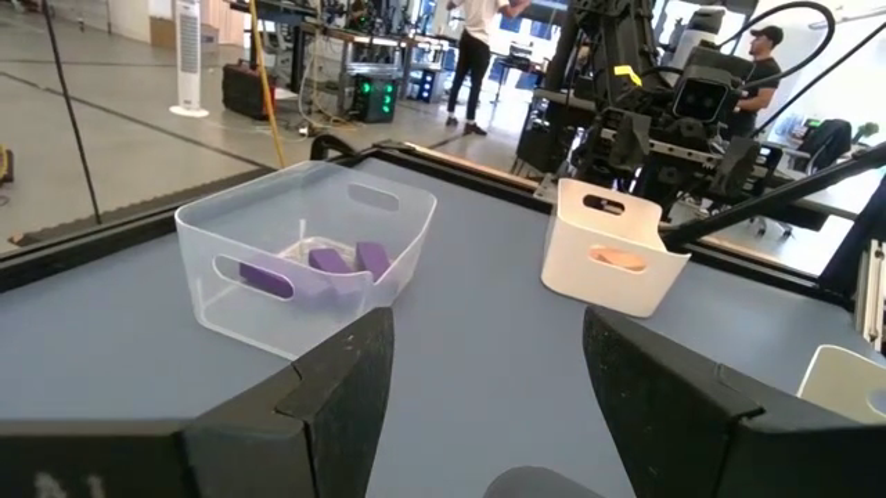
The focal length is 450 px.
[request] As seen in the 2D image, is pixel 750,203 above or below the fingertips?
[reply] Above
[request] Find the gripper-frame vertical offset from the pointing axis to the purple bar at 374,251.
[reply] Down: 0.095 metres
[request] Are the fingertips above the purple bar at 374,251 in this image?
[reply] No
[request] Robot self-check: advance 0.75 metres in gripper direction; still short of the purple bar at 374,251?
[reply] No
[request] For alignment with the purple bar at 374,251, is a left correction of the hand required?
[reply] Yes
